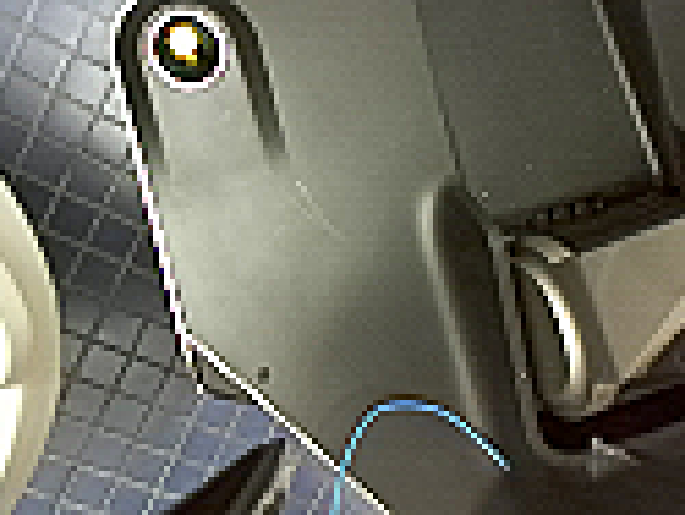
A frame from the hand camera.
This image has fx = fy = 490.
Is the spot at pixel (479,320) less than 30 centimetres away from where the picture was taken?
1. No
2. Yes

1

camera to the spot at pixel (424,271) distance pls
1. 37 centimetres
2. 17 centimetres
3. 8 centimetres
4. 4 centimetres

1

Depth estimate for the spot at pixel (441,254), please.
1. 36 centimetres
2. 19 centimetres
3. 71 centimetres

1

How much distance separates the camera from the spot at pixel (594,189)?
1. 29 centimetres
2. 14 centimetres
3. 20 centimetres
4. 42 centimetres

4

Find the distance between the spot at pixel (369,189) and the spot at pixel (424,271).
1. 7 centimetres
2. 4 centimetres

1

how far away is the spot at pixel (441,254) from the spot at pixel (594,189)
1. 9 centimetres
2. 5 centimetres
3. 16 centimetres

3

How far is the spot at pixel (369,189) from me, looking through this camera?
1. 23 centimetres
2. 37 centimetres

2

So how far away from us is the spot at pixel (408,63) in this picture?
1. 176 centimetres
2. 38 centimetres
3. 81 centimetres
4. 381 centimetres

2

